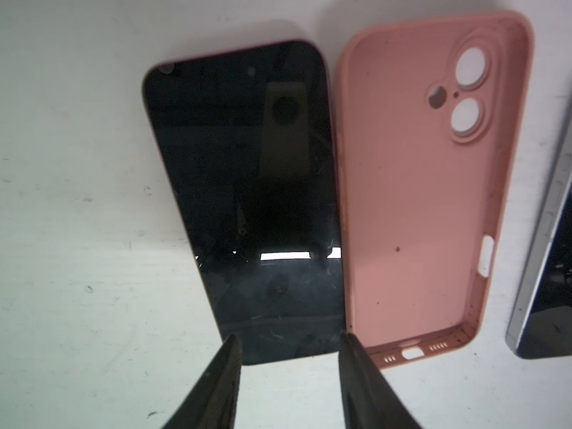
**How long is it, the pink silicone case (cm)? Round it. Number only.**
16

**how far away is the phone at column 238, row 109 from the camera in this shot
Answer in cm. Round it. Number only.**
10

**What is the maximum extent of the phone at column 238, row 109 (cm)? Round it. Number only.**
15

**I'm curious how wide the pink silicone case is. Answer in cm. Round it. Number only.**
8

**will need to grip the phone at column 238, row 109, how wide is it
Answer in cm. Round it. Number only.**
7

**I want to know how far the pink silicone case at column 422, row 181 is from the phone at column 238, row 109. Answer in cm. Round it. Number only.**
9

**Estimate the distance from the camera to the pink silicone case. Answer in cm. Round it. Number only.**
11

